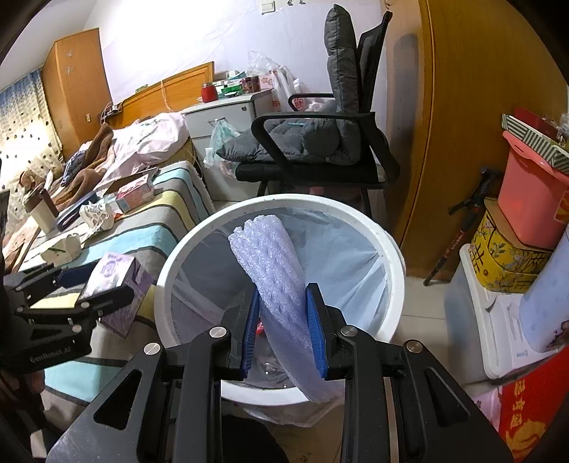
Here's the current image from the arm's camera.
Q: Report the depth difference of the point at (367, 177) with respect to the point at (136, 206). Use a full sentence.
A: Measured from the camera, the point at (367, 177) sits behind the point at (136, 206) by 21.2 centimeters.
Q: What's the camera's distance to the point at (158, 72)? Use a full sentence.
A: The photo places the point at (158, 72) at a depth of 116.2 centimeters.
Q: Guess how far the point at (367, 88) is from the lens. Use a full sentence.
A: The point at (367, 88) is at a depth of 39.1 centimeters.
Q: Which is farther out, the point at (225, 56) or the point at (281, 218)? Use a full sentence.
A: In this photo, of the point at (225, 56) and the point at (281, 218), the more distant one is the point at (225, 56).
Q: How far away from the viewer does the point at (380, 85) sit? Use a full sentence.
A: The camera is separated from the point at (380, 85) by 86.5 centimeters.
